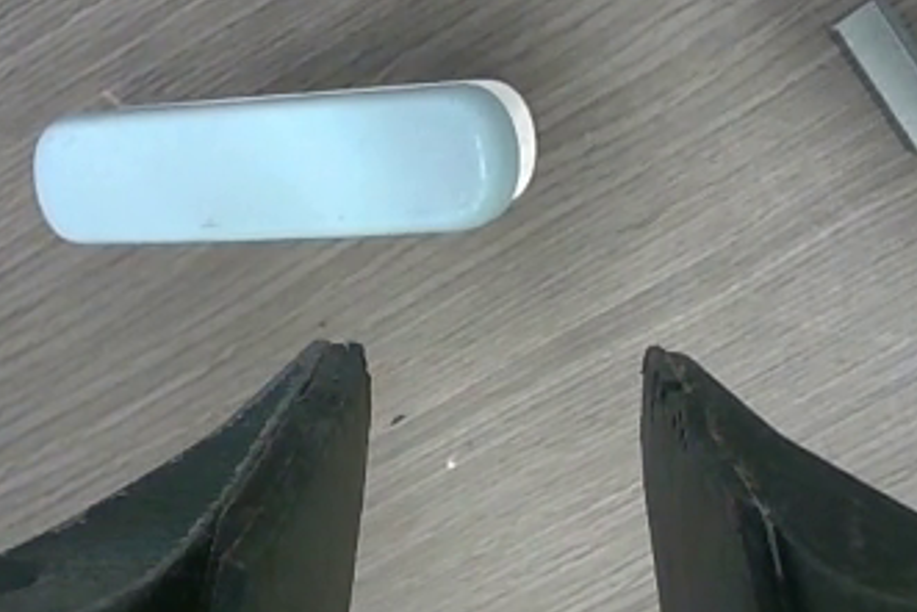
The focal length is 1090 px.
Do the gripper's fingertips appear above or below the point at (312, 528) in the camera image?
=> above
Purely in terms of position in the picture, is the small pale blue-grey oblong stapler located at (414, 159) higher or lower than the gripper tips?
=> higher
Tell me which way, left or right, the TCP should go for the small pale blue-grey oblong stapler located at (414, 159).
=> left
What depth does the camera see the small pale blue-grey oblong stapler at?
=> 20.7 centimeters
